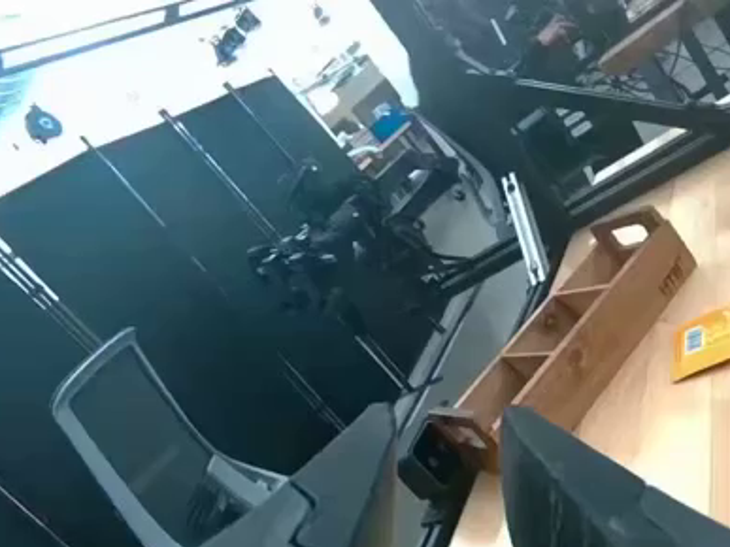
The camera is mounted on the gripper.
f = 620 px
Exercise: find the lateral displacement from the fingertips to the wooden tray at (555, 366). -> right by 4.0 in
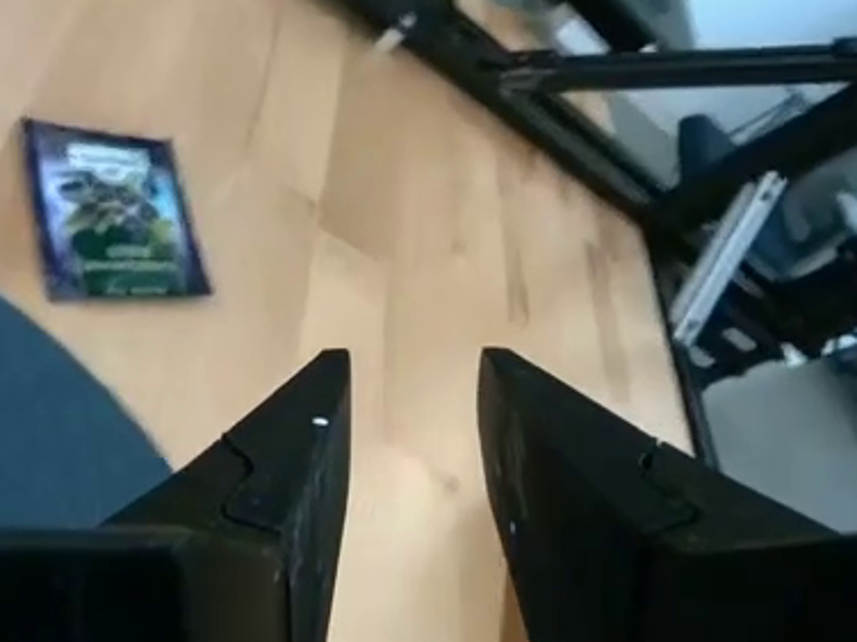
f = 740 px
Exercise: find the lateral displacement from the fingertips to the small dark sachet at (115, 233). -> left by 4.1 in
